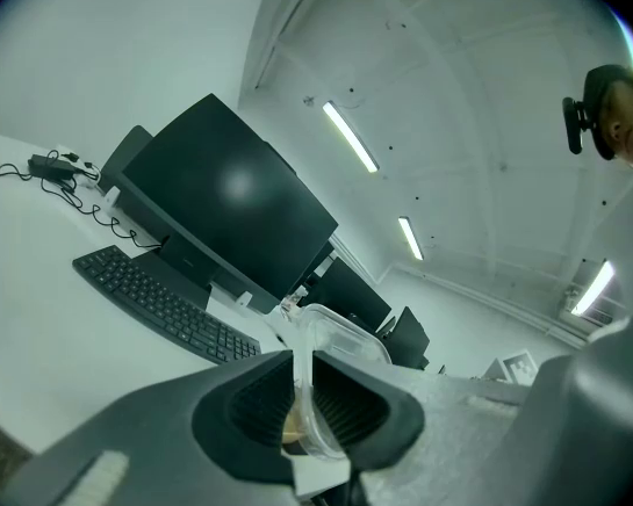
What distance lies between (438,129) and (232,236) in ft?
8.605

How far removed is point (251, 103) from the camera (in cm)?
238.3

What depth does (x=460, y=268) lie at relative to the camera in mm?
3097

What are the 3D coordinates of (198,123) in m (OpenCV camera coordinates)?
(-0.276, -0.319, 0.318)

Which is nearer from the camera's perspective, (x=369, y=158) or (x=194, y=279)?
(x=194, y=279)

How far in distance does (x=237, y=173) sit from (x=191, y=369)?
0.419 m

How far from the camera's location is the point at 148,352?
160 millimetres

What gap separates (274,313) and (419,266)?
156.54 inches

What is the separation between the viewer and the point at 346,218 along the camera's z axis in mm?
3455

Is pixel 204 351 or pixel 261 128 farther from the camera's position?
pixel 261 128

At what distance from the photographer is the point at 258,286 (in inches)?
17.34

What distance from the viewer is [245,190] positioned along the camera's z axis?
0.399m

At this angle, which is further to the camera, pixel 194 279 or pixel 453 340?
pixel 453 340

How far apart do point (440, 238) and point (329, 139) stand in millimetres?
2669

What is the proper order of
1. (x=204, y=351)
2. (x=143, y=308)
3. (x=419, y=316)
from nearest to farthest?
(x=143, y=308) → (x=204, y=351) → (x=419, y=316)

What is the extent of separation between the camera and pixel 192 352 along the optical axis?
22.8cm

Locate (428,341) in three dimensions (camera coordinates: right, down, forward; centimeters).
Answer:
(72.9, 55.9, 96.3)

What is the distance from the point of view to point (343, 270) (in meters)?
1.019

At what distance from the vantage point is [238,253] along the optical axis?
1.332 ft

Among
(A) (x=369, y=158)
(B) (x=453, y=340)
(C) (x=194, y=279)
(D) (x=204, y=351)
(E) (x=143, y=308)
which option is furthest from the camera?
(B) (x=453, y=340)

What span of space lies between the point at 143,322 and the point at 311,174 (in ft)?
10.566

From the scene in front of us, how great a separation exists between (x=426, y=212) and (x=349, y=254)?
1.640m

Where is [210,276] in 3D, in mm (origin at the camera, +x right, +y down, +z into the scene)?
(-301, 66, 447)
